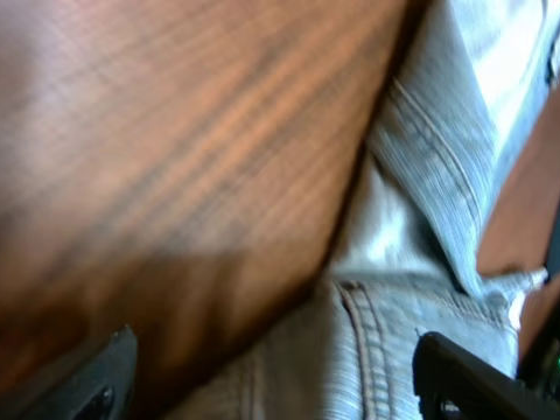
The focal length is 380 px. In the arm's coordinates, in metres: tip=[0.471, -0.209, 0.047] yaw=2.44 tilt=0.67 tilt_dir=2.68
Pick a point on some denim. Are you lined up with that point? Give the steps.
Denim: pixel (401, 287)
Spot straight below the gripper: (183, 267)
Gap right in the picture ~ 0.088 m
Gap up in the picture ~ -0.022 m
Picture right, in the arm's axes = (cos(yaw), sin(yaw)) = (cos(2.44), sin(2.44)) = (-0.764, 0.645)
Picture up, in the arm's axes = (-sin(yaw), cos(yaw)) = (-0.645, -0.764)
Move = gap right * picture right + gap up * picture up = 0.088 * (-0.764, 0.645) + (-0.022) * (-0.645, -0.764) = (-0.053, 0.074) m
Goal = tip + move = (0.471, -0.209) + (-0.053, 0.074) = (0.418, -0.135) m
Distance to move = sqrt((-0.053)**2 + 0.074**2) = 0.091 m
Lined up (within 0.02 m)? 0.091 >= 0.02, so no
